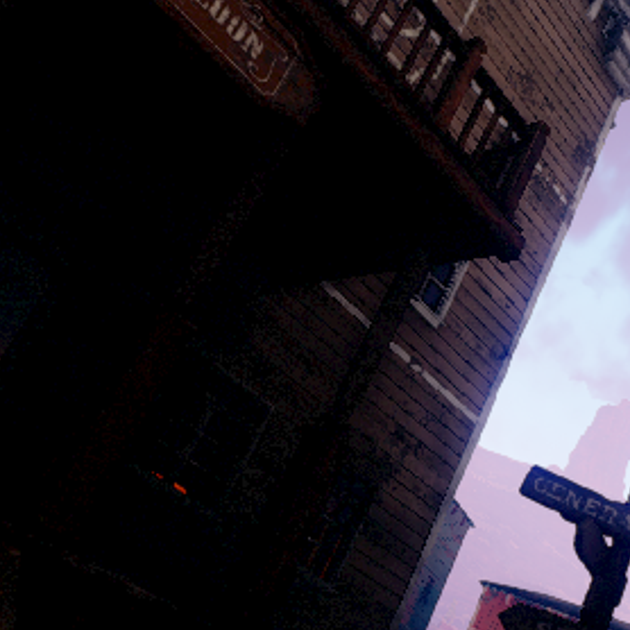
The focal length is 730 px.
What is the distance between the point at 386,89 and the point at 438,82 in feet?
18.2

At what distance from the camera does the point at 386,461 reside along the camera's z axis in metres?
9.65

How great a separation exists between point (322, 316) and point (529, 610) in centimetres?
451

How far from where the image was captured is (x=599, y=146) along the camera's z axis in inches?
505

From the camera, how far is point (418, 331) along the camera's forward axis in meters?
10.1

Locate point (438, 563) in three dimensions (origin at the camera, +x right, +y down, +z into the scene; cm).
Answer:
(647, 1347, 3920)

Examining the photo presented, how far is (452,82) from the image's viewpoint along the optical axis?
601 cm

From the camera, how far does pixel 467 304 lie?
10733 millimetres

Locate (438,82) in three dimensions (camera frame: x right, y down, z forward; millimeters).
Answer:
(1646, -3191, 10535)

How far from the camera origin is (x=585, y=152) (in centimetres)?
1265

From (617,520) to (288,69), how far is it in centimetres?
405

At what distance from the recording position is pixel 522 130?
258 inches

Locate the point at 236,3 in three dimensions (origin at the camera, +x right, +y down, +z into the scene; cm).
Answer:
(-51, -192, 461)

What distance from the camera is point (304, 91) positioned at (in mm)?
4906

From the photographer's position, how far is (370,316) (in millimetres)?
9585
